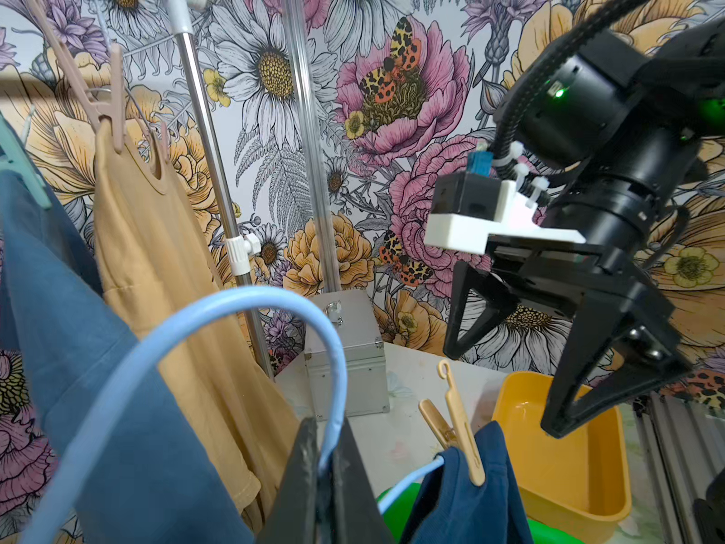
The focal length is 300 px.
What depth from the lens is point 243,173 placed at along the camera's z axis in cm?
66.2

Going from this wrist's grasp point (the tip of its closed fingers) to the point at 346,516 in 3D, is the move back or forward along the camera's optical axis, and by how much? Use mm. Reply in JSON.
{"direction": "back", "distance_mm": 35}

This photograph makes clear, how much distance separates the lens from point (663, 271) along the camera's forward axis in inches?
23.23

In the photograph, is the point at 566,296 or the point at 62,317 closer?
the point at 62,317

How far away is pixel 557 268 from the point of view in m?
0.203

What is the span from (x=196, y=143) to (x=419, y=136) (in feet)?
1.558

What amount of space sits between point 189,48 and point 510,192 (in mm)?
376

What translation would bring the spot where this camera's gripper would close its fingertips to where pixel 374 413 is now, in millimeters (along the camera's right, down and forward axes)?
(31, 230, 561)

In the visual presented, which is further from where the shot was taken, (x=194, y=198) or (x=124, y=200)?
(x=194, y=198)

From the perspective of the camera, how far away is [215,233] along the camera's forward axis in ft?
2.018

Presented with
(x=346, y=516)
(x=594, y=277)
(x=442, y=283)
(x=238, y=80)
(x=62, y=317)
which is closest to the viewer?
(x=346, y=516)

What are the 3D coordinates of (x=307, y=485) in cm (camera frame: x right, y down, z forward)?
(-1.3, 4.4, 6.8)

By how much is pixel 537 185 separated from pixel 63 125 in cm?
59.6

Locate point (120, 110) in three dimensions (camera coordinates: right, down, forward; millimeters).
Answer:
(-152, -94, 172)

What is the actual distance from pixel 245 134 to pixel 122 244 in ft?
1.989

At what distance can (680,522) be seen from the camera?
0.473m

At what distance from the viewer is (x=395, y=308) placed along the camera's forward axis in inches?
35.53

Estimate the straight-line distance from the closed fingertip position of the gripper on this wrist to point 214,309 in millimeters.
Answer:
61

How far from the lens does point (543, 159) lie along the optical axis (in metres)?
0.237

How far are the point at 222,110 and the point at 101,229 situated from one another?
577 mm

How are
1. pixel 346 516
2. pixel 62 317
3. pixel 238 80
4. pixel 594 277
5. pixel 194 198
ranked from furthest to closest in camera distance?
pixel 238 80, pixel 194 198, pixel 594 277, pixel 62 317, pixel 346 516

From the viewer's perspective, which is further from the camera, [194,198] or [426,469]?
[194,198]

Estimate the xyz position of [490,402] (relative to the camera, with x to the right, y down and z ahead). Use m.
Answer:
(0.255, 0.249, 0.668)

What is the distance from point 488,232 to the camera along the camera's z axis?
0.194 m

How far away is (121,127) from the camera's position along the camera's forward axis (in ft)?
0.572

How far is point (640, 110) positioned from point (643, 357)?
0.147m

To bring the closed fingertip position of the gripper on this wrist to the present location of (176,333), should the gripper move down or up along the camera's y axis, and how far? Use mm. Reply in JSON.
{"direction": "up", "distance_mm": 37}
